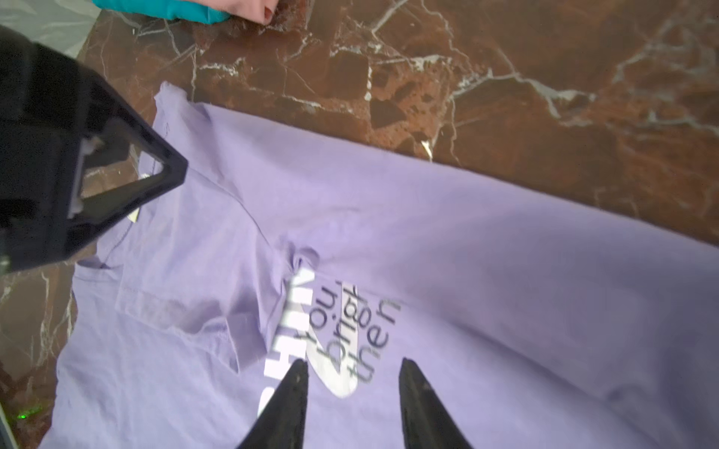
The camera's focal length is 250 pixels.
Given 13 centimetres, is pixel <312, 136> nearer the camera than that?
No
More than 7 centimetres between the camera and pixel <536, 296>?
Yes
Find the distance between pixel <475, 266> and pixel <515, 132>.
8.4 centimetres
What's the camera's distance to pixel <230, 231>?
21.7 centimetres
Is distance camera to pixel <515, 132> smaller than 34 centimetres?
Yes
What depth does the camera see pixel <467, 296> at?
15.2 centimetres
